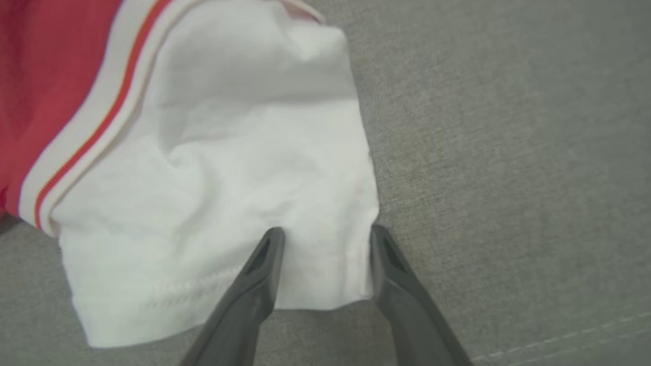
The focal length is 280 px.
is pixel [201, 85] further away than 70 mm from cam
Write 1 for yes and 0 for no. 1
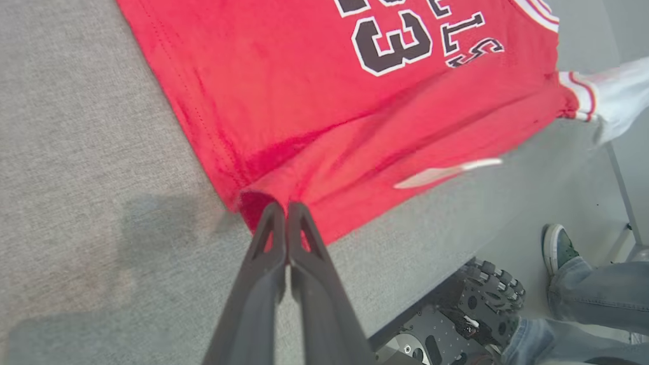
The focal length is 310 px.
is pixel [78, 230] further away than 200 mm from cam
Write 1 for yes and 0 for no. 0
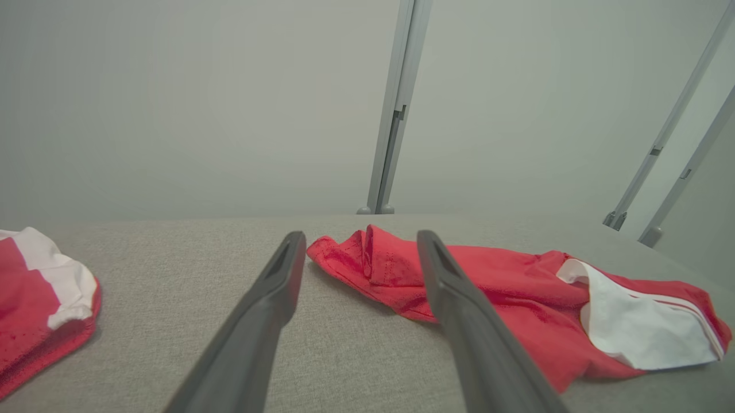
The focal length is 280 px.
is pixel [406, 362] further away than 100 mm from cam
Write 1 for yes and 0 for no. 1
